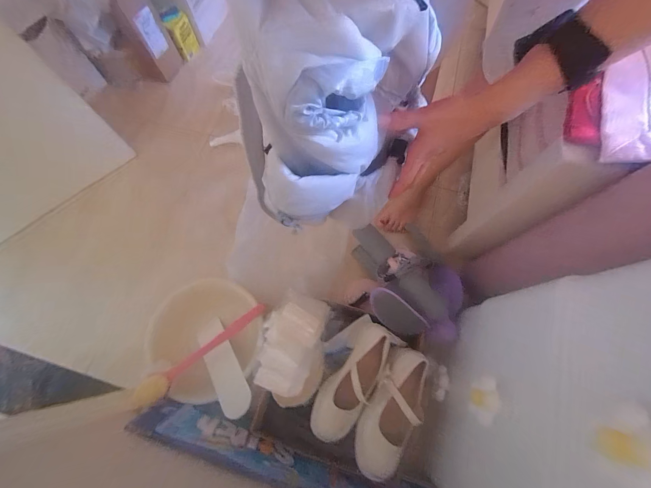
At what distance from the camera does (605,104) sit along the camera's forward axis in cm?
39.5

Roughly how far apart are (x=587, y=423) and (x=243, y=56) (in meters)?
0.472

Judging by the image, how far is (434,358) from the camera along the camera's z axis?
2.081ft

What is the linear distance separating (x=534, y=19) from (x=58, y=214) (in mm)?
1256

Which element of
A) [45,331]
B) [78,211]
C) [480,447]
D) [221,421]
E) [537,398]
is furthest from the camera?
[78,211]

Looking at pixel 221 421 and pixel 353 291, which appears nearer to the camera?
pixel 221 421

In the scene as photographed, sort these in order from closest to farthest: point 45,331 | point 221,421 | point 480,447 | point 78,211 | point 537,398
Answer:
point 537,398
point 480,447
point 221,421
point 45,331
point 78,211

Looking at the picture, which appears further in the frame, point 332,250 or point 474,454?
point 332,250

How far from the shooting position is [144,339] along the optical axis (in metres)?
0.671

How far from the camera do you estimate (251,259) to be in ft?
2.540

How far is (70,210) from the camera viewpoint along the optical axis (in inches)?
33.80

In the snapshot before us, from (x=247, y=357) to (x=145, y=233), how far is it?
1.724ft

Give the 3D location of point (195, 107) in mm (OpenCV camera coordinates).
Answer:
(-490, -515, 1042)

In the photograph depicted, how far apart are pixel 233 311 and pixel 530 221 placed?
69.6cm

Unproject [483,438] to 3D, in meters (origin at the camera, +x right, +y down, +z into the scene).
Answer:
(0.242, 0.296, 0.421)

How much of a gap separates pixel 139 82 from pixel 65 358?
0.938 meters

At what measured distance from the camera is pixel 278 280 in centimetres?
72.7

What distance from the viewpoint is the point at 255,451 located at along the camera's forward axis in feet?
1.761

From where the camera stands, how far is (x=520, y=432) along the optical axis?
0.361 meters

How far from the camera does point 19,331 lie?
0.740 meters

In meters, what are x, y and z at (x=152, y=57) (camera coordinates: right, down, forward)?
(-0.577, -0.622, 0.921)

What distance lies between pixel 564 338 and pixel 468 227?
36.2cm

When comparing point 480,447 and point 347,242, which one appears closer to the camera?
point 480,447
